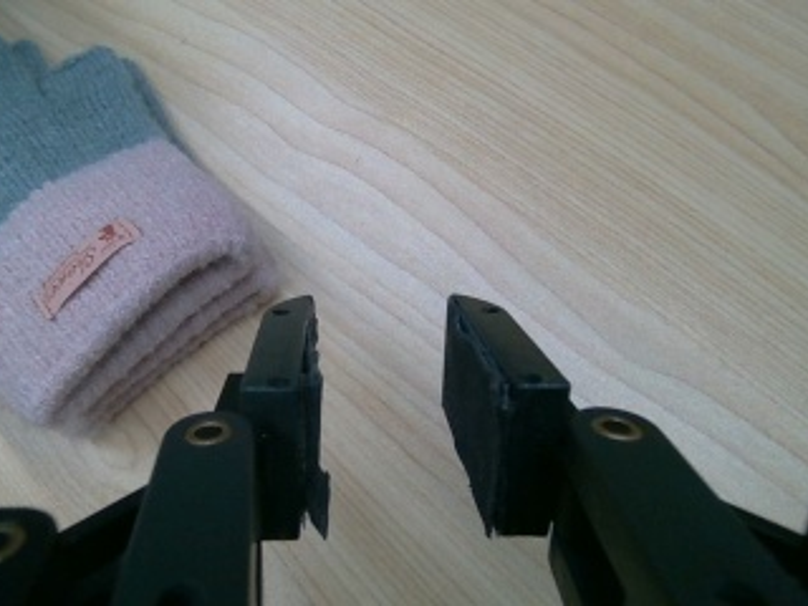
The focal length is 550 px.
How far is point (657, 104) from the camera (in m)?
0.202
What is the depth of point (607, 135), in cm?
19.8
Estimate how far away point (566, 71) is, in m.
0.209
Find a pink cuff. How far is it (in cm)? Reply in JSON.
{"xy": [69, 364], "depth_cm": 13.3}
